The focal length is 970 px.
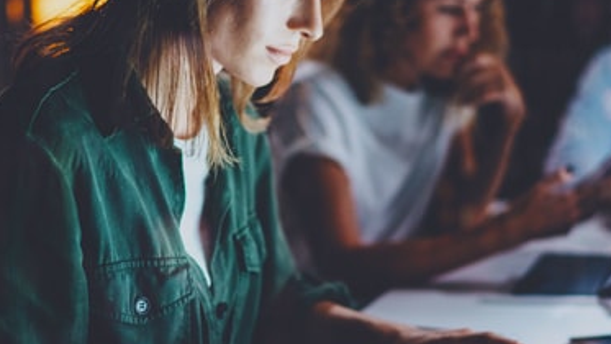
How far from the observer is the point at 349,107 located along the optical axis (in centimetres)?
207

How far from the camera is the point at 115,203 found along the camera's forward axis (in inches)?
42.2

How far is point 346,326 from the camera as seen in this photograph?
51.7 inches

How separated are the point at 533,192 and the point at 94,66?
0.93 meters

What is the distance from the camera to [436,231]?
221cm

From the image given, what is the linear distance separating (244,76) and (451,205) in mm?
1164

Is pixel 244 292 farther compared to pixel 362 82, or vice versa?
pixel 362 82

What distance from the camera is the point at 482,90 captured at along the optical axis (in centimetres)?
220

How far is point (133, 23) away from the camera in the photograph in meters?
1.09

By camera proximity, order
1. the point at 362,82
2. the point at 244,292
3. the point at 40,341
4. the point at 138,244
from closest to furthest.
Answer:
the point at 40,341, the point at 138,244, the point at 244,292, the point at 362,82

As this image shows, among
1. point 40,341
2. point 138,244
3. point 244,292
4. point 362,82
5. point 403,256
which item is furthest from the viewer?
point 362,82

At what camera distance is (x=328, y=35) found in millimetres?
2021

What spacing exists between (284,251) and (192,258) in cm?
28

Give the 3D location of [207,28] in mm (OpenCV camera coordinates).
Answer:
(-116, -169, 1141)

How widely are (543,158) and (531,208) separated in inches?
70.8

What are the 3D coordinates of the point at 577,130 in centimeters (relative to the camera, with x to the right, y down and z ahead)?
(81, -12, 287)

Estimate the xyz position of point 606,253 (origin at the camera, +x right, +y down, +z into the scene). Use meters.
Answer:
(0.57, 0.15, 1.83)

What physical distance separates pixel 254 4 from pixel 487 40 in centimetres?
143

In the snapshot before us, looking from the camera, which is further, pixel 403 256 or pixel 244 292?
pixel 403 256

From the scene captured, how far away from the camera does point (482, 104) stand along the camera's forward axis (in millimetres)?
2234

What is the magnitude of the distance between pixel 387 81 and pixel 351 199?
14.6 inches

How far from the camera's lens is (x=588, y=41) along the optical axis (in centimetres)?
384

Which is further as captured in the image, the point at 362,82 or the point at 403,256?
the point at 362,82
